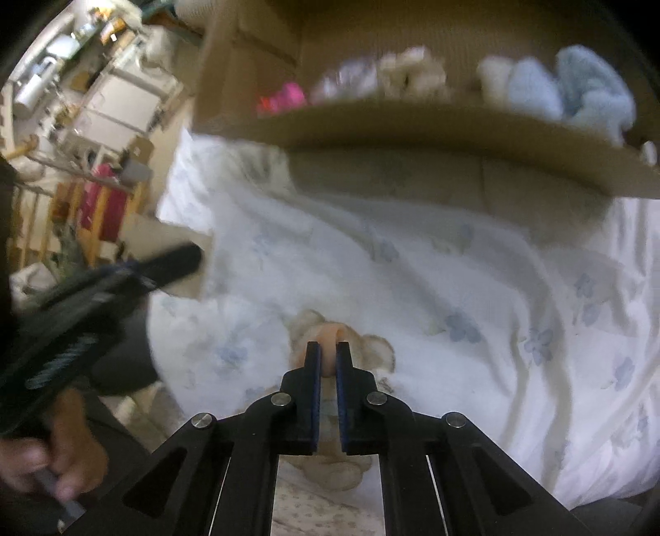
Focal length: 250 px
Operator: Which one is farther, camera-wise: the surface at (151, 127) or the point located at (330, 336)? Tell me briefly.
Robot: The surface at (151, 127).
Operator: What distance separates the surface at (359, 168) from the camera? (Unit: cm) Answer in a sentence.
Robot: It's roughly 16.3 centimetres from the lens.
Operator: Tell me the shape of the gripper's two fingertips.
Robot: They are narrow, straight and upright, like thin bars.
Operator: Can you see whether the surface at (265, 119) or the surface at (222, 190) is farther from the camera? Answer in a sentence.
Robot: The farther one is the surface at (222, 190).
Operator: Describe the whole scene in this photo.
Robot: Black gripper jaws reach over a white cloth with a blue floral pattern, with a small tan and brown plush-like item between their tips. An open cardboard box holding pink, cream and pale blue soft items sits at the top, and a hand is near a second black device on the left. A cluttered room with wooden rails and a dark red item is visible in the upper left.
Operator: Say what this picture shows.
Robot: It shows a black gripper over a tan plush-like item on a floral white cloth, in front of an open cardboard box of soft items.
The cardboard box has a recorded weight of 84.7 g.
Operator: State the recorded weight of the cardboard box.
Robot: The recorded weight of the cardboard box is 84.7 g.
